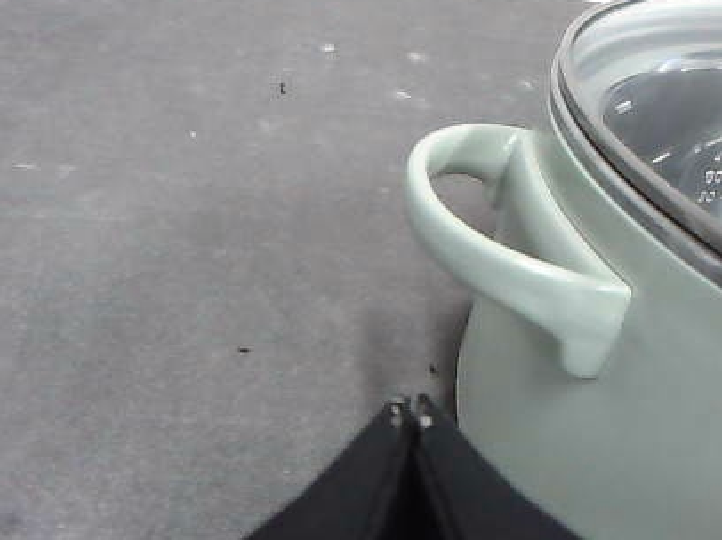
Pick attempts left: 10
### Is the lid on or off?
It is on

### Can you measure the steamer @ (681, 420) to point (8, 174) (inches)? A rough figure will do. Say it as you would aloud.
Thirteen inches

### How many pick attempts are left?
10 attempts

### When you look at this photo, can you tell me which of the two, point (577, 148) or point (144, 400), is positioned farther away from the camera that took it?
Point (144, 400)

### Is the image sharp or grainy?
Somewhat soft and grainy

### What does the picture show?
A pale green pot with a loop handle and a clear, metal-rimmed lid sits on a grey surface, with dark gripper tips at the bottom edge.

